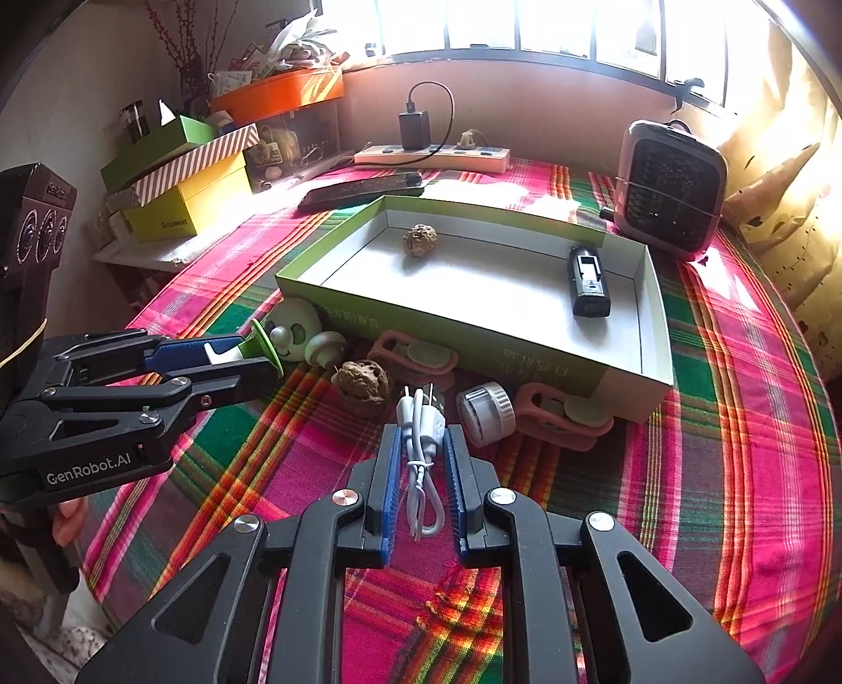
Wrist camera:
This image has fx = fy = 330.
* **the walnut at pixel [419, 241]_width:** 3 cm.
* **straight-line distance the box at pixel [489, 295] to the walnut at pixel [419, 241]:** 7 cm.
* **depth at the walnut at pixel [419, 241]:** 24 cm.
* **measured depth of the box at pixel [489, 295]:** 22 cm.
